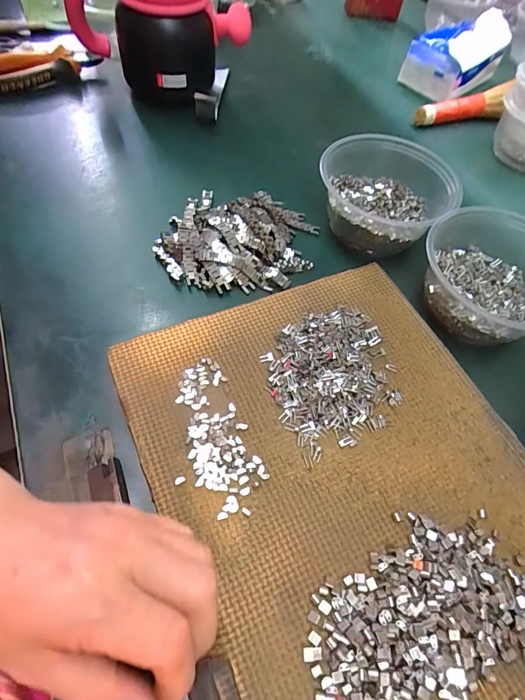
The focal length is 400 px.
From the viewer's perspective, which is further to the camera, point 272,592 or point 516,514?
point 516,514

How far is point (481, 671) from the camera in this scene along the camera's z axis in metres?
0.226

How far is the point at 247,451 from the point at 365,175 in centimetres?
32.8

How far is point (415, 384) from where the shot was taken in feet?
1.070

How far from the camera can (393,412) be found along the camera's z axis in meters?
0.310

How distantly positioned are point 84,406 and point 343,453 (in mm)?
194

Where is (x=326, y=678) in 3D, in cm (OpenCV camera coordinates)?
(3.5, 18.0, 21.8)

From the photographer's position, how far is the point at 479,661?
227 millimetres

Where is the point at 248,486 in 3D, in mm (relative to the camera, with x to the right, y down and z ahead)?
(-10, 92, 270)

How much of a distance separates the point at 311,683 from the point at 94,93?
64.7cm

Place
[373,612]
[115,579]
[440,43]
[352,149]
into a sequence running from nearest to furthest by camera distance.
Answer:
1. [115,579]
2. [373,612]
3. [352,149]
4. [440,43]

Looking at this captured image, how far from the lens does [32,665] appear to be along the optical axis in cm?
16.4

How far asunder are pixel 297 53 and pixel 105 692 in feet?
2.442

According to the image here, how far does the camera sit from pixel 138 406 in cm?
29.3

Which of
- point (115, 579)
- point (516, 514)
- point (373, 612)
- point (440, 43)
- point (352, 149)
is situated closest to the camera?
point (115, 579)

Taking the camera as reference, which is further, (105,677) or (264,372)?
(264,372)

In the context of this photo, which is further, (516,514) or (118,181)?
(118,181)

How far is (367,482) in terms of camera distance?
280mm

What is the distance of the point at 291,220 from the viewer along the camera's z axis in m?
0.421

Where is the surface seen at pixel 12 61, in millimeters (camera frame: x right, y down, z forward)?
(-318, -366, 506)

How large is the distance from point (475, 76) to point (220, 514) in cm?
66.5

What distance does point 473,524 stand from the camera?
272 mm

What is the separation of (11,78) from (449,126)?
56.2 cm
